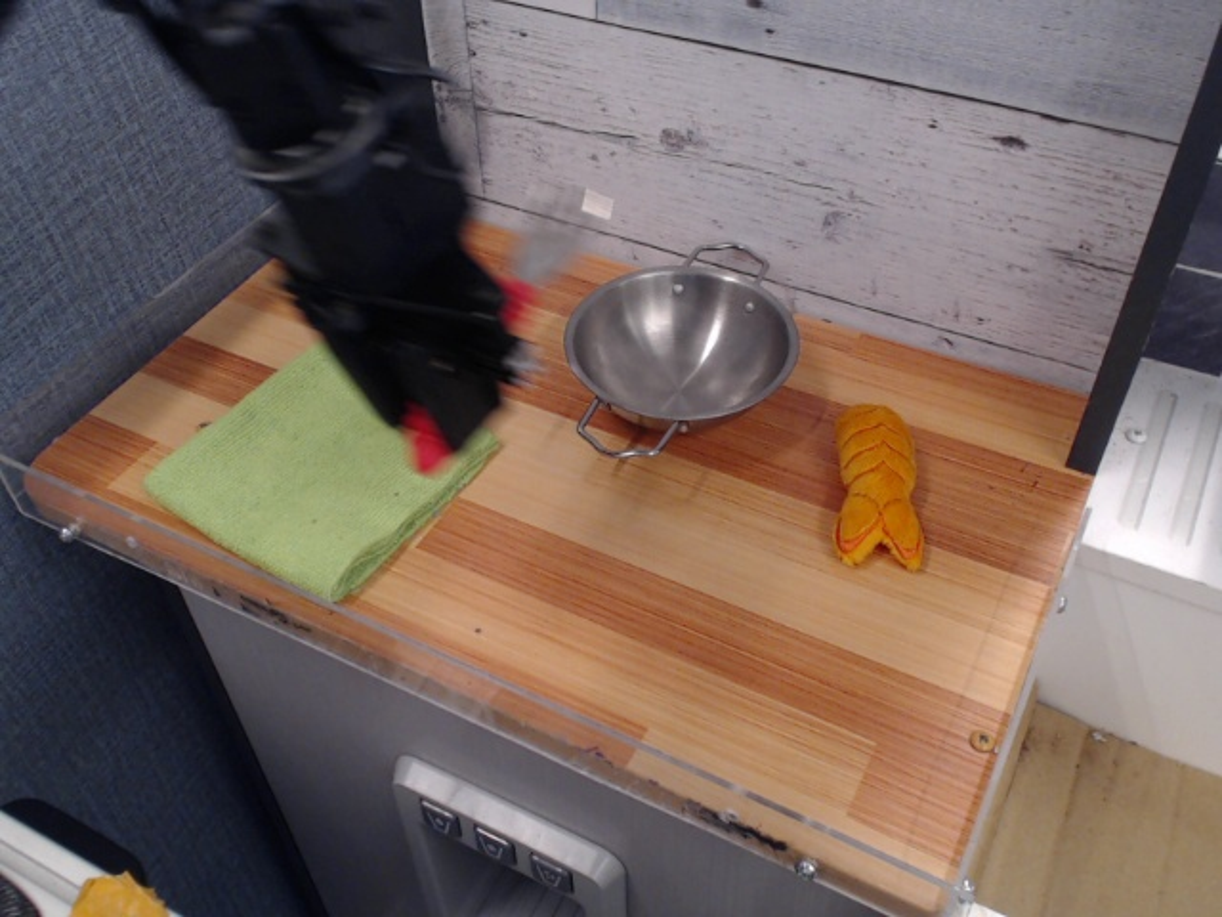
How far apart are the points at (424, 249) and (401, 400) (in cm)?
6.9
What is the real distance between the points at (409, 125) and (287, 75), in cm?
4.2
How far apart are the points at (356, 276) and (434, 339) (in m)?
0.028
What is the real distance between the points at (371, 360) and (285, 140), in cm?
9.0
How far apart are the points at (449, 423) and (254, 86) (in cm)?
11.5
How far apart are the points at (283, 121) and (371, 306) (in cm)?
7.5
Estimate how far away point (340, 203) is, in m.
0.311
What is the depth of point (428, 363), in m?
0.340
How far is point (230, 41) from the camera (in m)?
0.282
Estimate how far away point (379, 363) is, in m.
0.380
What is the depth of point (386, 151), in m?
0.319
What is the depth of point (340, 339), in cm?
36.3
